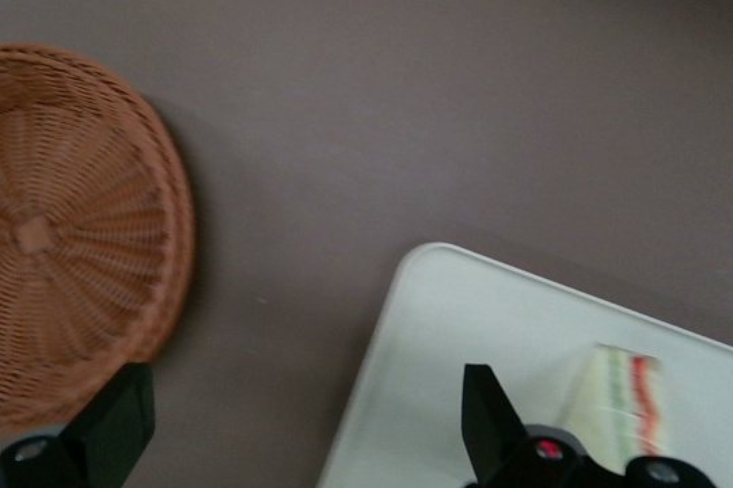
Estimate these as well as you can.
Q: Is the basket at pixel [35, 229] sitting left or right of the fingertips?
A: Left.
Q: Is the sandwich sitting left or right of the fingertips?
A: Right.
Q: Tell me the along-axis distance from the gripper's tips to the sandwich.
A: Around 18.9 centimetres.
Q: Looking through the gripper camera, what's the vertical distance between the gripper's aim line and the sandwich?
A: Down: 12.1 centimetres.
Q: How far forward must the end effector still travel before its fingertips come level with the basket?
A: Around 27.3 centimetres.
